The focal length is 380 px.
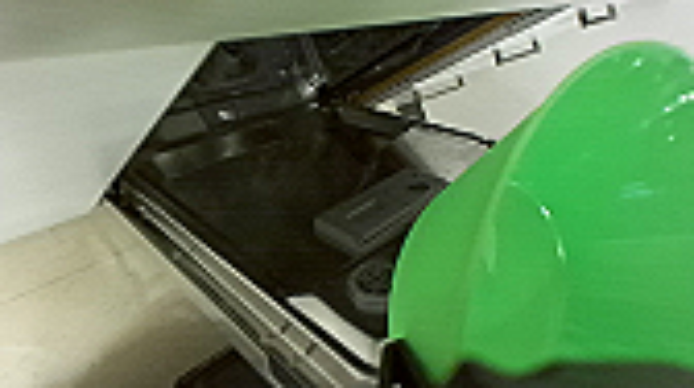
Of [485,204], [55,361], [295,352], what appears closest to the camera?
[485,204]

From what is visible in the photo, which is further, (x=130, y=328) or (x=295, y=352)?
(x=130, y=328)

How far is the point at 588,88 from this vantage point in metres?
0.156

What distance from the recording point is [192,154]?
2.320 ft

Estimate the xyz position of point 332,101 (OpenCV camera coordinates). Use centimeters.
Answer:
(-3.5, -23.1, 92.9)

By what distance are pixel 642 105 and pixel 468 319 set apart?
0.141 m

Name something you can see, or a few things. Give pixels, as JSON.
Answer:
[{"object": "inner door panel", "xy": [311, 208]}]

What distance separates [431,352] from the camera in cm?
10.7

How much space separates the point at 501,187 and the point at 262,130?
2.407 feet

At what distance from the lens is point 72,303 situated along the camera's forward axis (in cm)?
77.5

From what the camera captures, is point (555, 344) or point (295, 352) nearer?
point (555, 344)

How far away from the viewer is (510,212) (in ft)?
0.617

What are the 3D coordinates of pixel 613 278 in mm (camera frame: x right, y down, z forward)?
(136, 43, 191)

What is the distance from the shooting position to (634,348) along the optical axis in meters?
0.181

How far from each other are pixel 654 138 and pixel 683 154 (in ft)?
0.058

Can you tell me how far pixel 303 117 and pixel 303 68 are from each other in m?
0.155

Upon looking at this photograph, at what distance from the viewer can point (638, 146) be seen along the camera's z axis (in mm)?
178

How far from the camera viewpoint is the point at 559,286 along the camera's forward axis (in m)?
0.198
